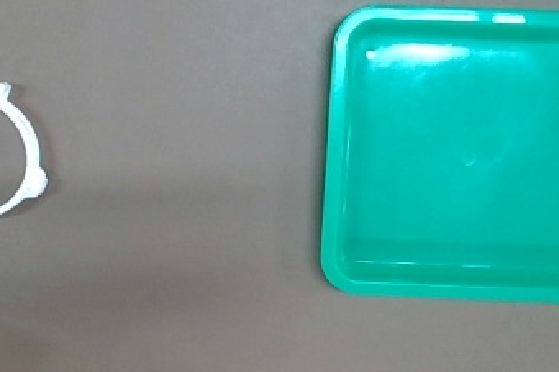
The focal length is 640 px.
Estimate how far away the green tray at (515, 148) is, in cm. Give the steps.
True size ~ 26.1 cm
Opposite edges: (510, 299), (523, 11)
Size in the image = sqrt((523 - 510)**2 + (299 - 11)**2) = 288 px
Distance = focal length * true size / size in the image = 640 * 26.1 / 288 = 58.0 cm
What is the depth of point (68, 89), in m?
0.598
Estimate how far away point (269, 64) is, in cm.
58.8
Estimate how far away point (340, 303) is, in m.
0.627
